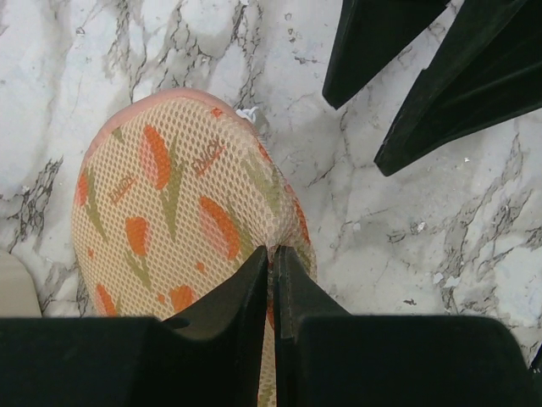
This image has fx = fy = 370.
Point to a white marble desk, then give the depth in inches. Answer "absent" if you can't see it.
Answer:
(453, 220), 10.1 inches
farther from camera: the surface at (238, 94) or the surface at (431, 78)?
Answer:
the surface at (238, 94)
